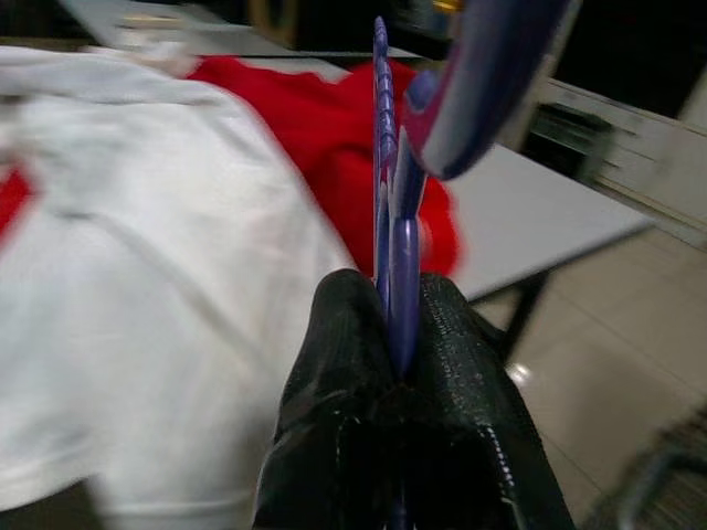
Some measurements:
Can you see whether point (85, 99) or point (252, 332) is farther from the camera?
point (85, 99)
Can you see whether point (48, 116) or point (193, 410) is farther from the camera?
point (48, 116)
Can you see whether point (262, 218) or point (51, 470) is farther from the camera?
point (262, 218)
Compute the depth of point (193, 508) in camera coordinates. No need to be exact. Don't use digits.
seventeen centimetres
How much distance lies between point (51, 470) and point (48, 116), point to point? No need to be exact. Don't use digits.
twenty-seven centimetres
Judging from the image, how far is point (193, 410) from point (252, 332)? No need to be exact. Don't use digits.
four centimetres
